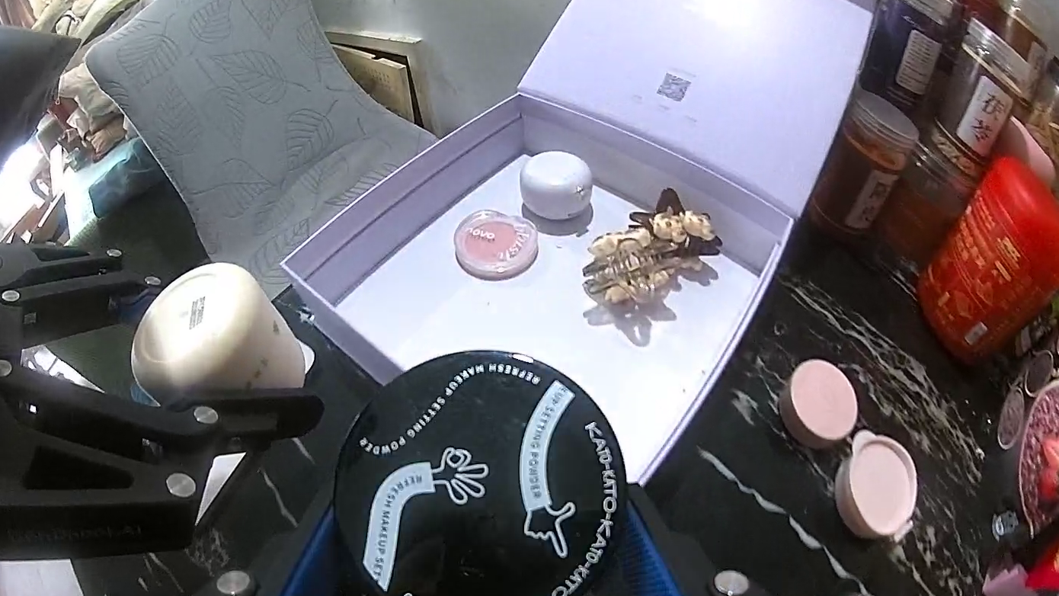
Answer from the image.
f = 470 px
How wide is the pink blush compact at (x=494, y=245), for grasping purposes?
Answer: 2.1 inches
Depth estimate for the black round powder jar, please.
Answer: 3.9 inches
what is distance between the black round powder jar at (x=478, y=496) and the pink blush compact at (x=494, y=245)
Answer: 8.9 inches
